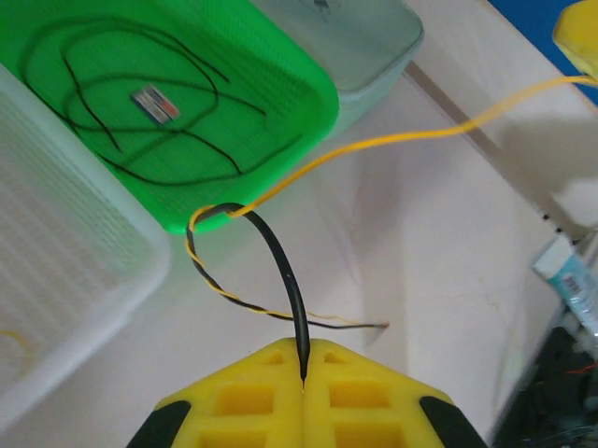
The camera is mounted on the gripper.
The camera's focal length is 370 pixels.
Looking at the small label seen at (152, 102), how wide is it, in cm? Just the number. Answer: 3.2
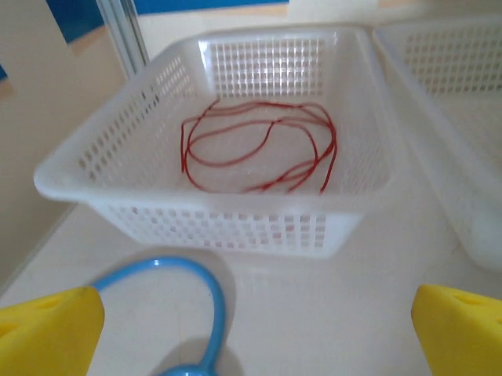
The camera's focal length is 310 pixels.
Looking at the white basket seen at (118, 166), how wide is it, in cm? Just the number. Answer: 26.2
